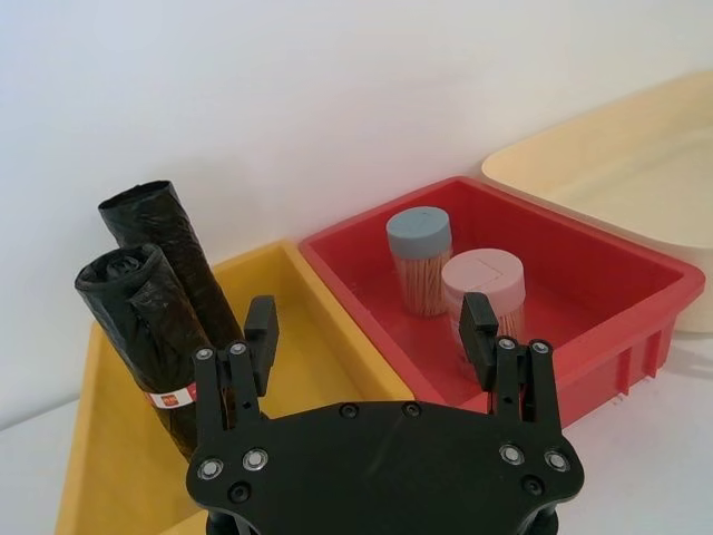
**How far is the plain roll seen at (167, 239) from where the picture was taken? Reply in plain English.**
The plain roll seen at (167, 239) sits about 29.1 centimeters away.

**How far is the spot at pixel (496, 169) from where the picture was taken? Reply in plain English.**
The spot at pixel (496, 169) sits about 46.6 centimeters away.

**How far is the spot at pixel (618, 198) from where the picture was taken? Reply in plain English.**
The spot at pixel (618, 198) sits about 51.9 centimeters away.

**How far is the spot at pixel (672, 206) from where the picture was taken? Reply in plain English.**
The spot at pixel (672, 206) sits about 47.9 centimeters away.

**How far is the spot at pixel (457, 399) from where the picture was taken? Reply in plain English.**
The spot at pixel (457, 399) sits about 30.1 centimeters away.

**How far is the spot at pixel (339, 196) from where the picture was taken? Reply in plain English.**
The spot at pixel (339, 196) sits about 41.3 centimeters away.

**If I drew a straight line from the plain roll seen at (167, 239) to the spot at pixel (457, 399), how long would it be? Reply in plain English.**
It's about 22.4 centimeters.

